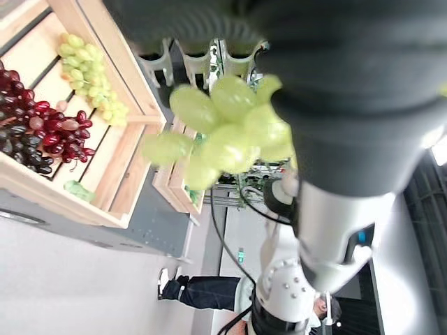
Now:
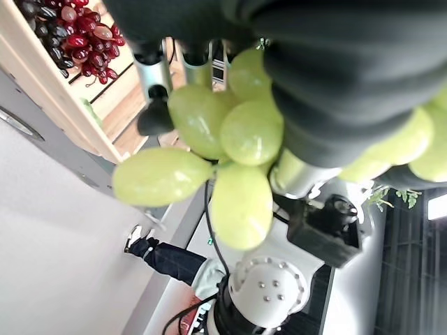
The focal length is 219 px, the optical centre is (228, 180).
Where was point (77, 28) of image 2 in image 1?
[47, 130]
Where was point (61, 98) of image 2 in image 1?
[50, 194]
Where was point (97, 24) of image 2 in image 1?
[63, 120]
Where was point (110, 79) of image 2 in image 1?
[89, 157]
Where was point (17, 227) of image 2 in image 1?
[51, 311]
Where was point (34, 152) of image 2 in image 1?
[45, 236]
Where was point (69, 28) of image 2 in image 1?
[40, 133]
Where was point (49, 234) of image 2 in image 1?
[82, 307]
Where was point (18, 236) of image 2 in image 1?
[54, 319]
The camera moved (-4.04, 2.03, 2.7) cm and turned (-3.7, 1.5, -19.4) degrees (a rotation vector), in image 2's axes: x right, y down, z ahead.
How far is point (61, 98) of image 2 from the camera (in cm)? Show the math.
In image 1: (50, 194)
Lens distortion: small
Without the rotation = (50, 194) rotated by (3.7, -1.5, 19.4) degrees = (47, 118)
Shift in y = 118 − 98 = 20 px
Pixels from centre = 118 − 180 = -62 px
Depth = (focal length × move down − pixels from centre × move ahead) / shift = (219 × 2.03 − (-62) × 2.7) / 20 = (444.57 − (-167.4)) / 20 = 611.97 / 20 = 30.6 cm
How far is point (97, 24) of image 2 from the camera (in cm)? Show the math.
In image 1: (63, 120)
Lens distortion: small
Without the rotation = (63, 120) rotated by (3.7, -1.5, 19.4) degrees = (82, 48)
Shift in y = 48 − 24 = 24 px
Pixels from centre = 48 − 180 = -132 px
Depth = (focal length × move down − pixels from centre × move ahead) / shift = (219 × 2.03 − (-132) × 2.7) / 24 = (444.57 − (-356.4)) / 24 = 800.97 / 24 = 33.4 cm
